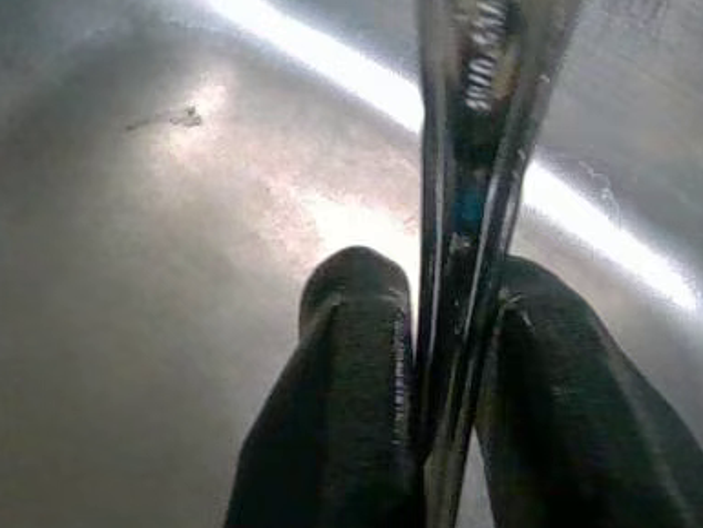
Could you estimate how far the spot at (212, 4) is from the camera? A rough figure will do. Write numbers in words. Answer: fourteen inches
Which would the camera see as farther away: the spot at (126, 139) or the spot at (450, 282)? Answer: the spot at (126, 139)
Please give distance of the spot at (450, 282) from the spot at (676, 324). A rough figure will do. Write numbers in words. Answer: fourteen inches
